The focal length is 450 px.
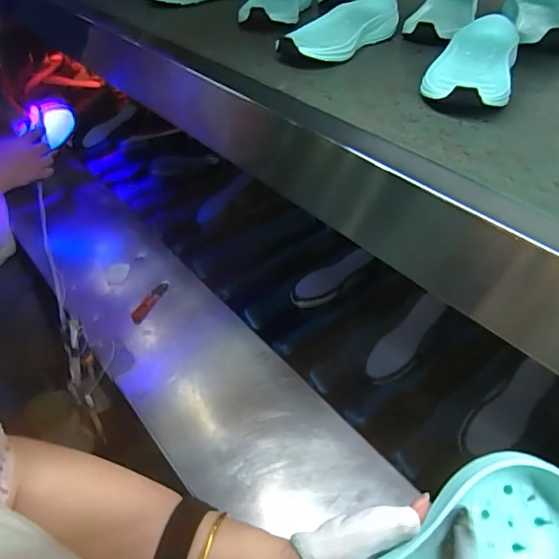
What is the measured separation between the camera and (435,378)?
758 millimetres

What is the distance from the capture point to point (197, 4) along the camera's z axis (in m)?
0.821

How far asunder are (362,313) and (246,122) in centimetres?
46.0

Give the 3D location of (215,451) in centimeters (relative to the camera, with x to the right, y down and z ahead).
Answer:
(-9.2, 24.8, 64.5)

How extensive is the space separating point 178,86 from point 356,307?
0.494 meters

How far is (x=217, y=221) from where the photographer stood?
1.113m

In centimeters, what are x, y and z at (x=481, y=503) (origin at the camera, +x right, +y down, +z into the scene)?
(12.9, 14.3, 28.4)

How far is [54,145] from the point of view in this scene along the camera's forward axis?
99.5 centimetres

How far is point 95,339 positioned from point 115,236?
27.3 cm

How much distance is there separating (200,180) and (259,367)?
63.5 centimetres

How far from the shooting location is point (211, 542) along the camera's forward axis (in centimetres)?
29.2

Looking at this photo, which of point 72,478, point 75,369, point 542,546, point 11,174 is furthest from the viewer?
point 11,174

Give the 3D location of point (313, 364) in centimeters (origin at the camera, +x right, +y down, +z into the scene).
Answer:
(6.0, 15.2, 79.8)

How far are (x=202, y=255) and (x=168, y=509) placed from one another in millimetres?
763

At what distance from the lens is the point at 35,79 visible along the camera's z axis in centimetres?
150.2

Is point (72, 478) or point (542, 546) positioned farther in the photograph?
point (72, 478)

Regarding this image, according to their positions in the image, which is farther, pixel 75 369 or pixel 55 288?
pixel 55 288

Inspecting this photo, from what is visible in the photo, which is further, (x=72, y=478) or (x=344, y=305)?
(x=344, y=305)

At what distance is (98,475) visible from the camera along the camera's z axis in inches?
12.55

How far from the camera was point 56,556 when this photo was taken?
21.9 centimetres

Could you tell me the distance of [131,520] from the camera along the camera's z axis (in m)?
0.298

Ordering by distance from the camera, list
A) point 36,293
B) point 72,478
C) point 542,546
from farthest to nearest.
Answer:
point 36,293
point 72,478
point 542,546

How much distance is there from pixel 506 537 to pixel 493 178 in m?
0.267
